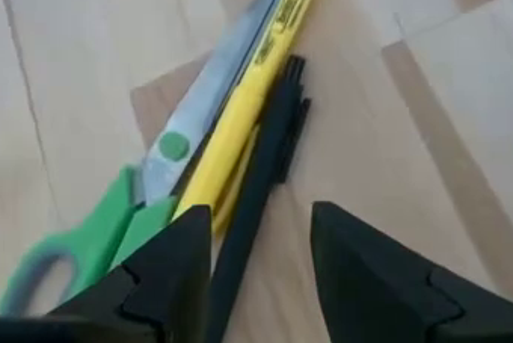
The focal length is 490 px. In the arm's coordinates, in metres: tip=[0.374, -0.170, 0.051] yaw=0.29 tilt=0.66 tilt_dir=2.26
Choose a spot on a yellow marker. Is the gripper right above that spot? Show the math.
Yellow marker: pixel (240, 114)
Where the gripper would land: (299, 241)
Error right in the picture ≈ -0.016 m
Error up in the picture ≈ 0.042 m
Picture right, in the arm's axes = (cos(yaw), sin(yaw)) = (cos(0.29), sin(0.29)) = (0.958, 0.286)
Picture up, in the arm's axes = (-sin(yaw), cos(yaw)) = (-0.286, 0.958)
Move = error right × picture right + error up × picture up = -0.016 × (0.958, 0.286) + 0.042 × (-0.286, 0.958) = (-0.027, 0.036) m
Goal = tip + move = (0.374, -0.170) + (-0.027, 0.036) = (0.347, -0.134) m
Distance to move = √((-0.027)² + 0.036²) = 0.045 m
Lined up (within 0.02 m)? 0.045 ≥ 0.02, so no
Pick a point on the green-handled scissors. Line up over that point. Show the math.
Green-handled scissors: pixel (130, 215)
Where the gripper would land: (299, 241)
Error right in the picture ≈ -0.059 m
Error up in the picture ≈ 0.010 m
Picture right, in the arm's axes = (cos(yaw), sin(yaw)) = (cos(0.29), sin(0.29)) = (0.958, 0.286)
Picture up, in the arm's axes = (-sin(yaw), cos(yaw)) = (-0.286, 0.958)
Move = error right × picture right + error up × picture up = -0.059 × (0.958, 0.286) + 0.010 × (-0.286, 0.958) = (-0.059, -0.007) m
Goal = tip + move = (0.374, -0.170) + (-0.059, -0.007) = (0.315, -0.177) m
Distance to move = √((-0.059)² + (-0.007)²) = 0.059 m
Lined up to begin with (within 0.02 m)? 0.059 ≥ 0.02, so no
